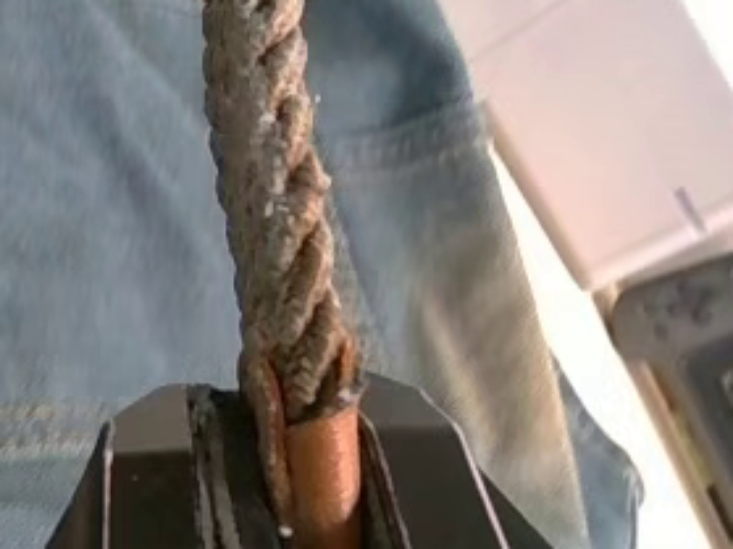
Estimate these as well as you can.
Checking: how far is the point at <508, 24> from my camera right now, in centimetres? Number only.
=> 55.4
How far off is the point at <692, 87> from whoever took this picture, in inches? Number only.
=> 21.3
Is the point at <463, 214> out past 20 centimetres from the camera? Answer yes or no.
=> yes
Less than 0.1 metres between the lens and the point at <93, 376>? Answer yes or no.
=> no
